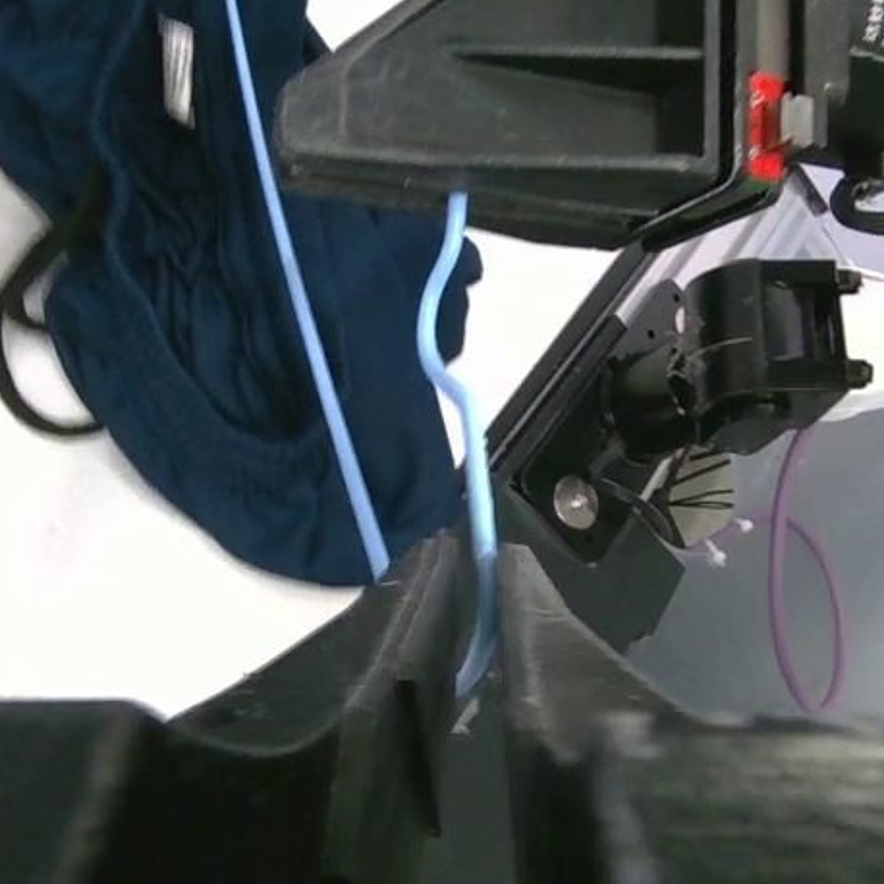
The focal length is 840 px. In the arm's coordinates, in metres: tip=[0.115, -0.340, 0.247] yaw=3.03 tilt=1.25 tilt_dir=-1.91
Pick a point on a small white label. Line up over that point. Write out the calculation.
Small white label: pixel (174, 29)
Spot straight below the gripper: (168, 641)
Gap right in the picture ≈ -0.039 m
Gap up in the picture ≈ 0.251 m
Picture right, in the arm's axes = (cos(yaw), sin(yaw)) = (cos(3.03), sin(3.03)) = (-0.994, 0.111)
Picture up, in the arm's axes = (-sin(yaw), cos(yaw)) = (-0.111, -0.994)
Move = gap right * picture right + gap up * picture up = -0.039 * (-0.994, 0.111) + 0.251 * (-0.111, -0.994) = (0.011, -0.254) m
Target = tip + move = (0.115, -0.340) + (0.011, -0.254) = (0.126, -0.594) m
Length of the move = sqrt(0.011^2 + (-0.254)^2) = 0.254 m
Lined up to begin with (within 0.02 m)? 0.254 >= 0.02, so no
